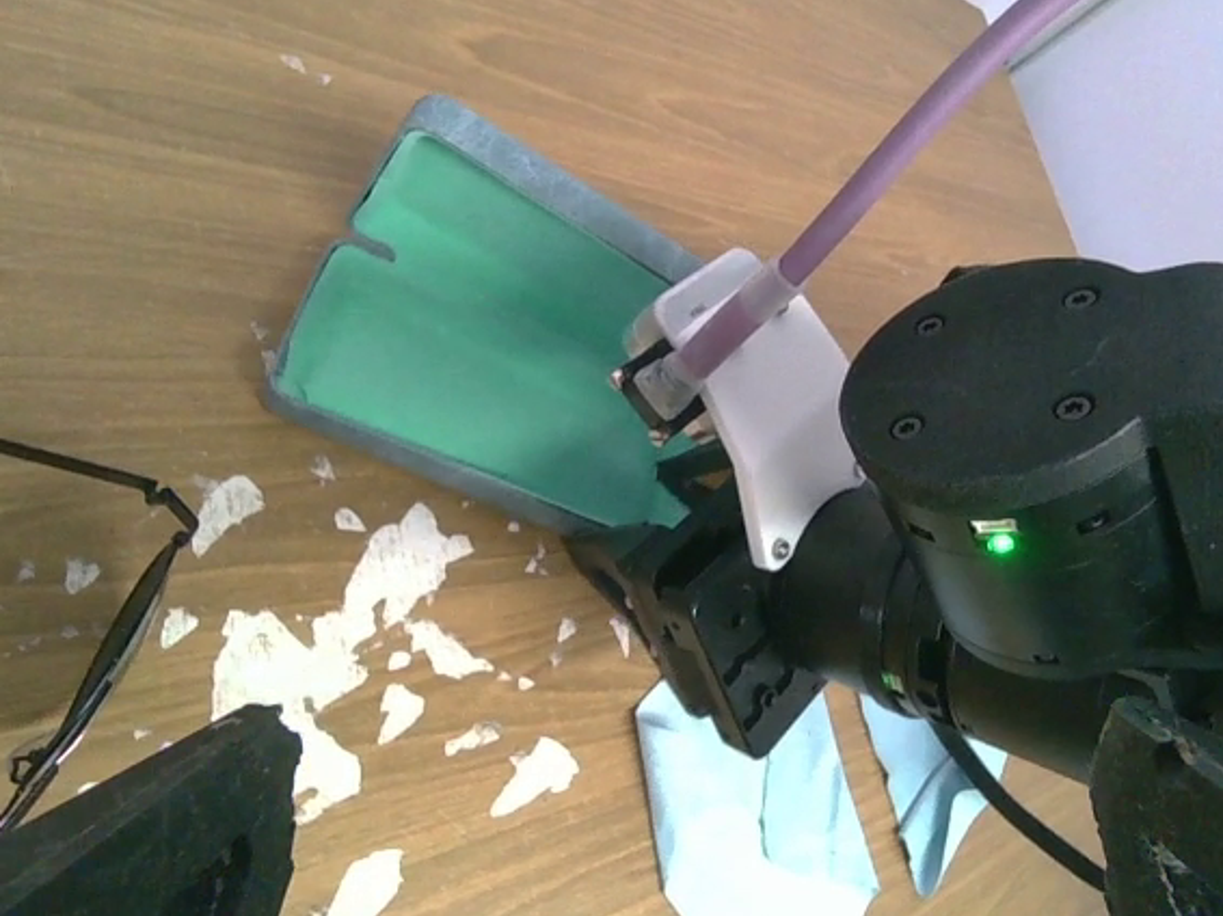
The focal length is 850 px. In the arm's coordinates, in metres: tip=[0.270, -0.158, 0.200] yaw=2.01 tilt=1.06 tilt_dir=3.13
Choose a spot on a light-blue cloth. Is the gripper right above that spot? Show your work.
Light-blue cloth: pixel (765, 865)
Spot straight below the gripper: (267, 825)
Error right in the image ≈ 0.182 m
Error up in the image ≈ -0.009 m
Image right, in the arm's axes = (cos(yaw), sin(yaw)) = (cos(2.01), sin(2.01)) = (-0.425, 0.905)
Image up, in the arm's axes = (-sin(yaw), cos(yaw)) = (-0.905, -0.425)
Move = error right × image right + error up × image up = 0.182 × (-0.425, 0.905) + (-0.009) × (-0.905, -0.425) = (-0.069, 0.169) m
Goal = tip + move = (0.270, -0.158) + (-0.069, 0.169) = (0.201, 0.011) m
Distance to move = √((-0.069)² + 0.169²) = 0.183 m
Lined up (within 0.02 m)? 0.183 ≥ 0.02, so no
